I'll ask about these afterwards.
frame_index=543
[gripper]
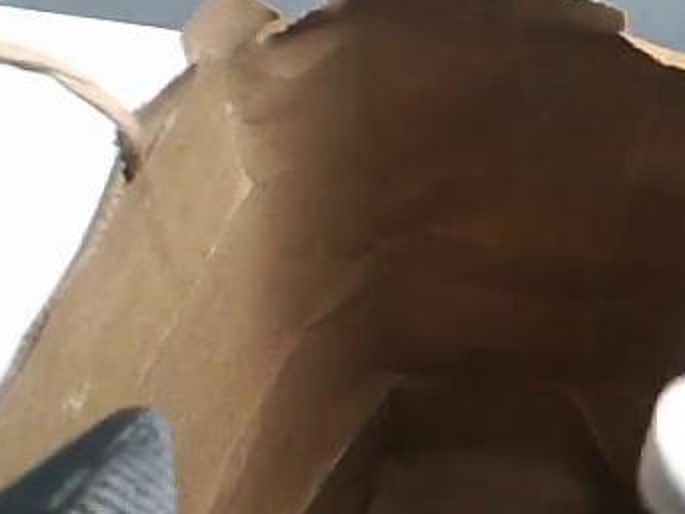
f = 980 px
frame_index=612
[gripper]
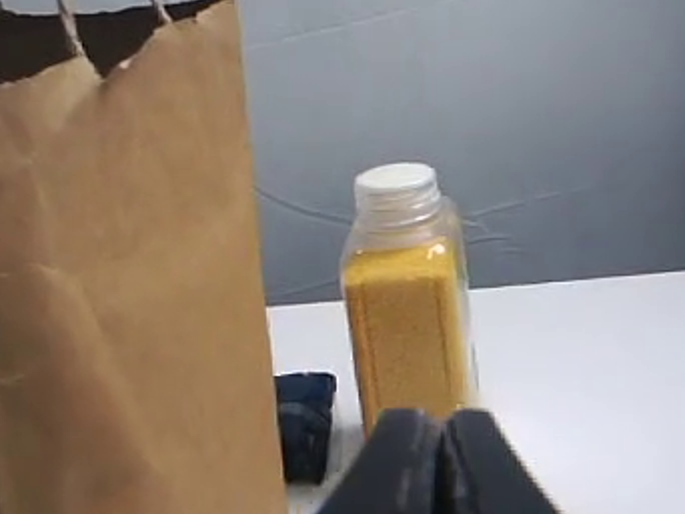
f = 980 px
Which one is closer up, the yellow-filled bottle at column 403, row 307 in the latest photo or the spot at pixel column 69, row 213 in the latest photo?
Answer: spot at pixel column 69, row 213 in the latest photo
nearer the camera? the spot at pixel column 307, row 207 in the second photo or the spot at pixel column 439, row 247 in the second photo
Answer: spot at pixel column 439, row 247 in the second photo
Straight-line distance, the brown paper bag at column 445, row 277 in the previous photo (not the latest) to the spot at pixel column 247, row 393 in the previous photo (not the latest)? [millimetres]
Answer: 71
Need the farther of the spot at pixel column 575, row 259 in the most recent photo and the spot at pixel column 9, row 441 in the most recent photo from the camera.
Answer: spot at pixel column 575, row 259 in the most recent photo
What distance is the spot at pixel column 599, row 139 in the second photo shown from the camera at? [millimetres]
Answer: 943
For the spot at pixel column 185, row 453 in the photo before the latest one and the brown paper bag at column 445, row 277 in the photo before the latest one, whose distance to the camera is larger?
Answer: brown paper bag at column 445, row 277 in the photo before the latest one
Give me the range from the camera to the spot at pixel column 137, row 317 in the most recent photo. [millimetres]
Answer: 318
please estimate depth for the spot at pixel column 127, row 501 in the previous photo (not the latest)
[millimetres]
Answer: 106
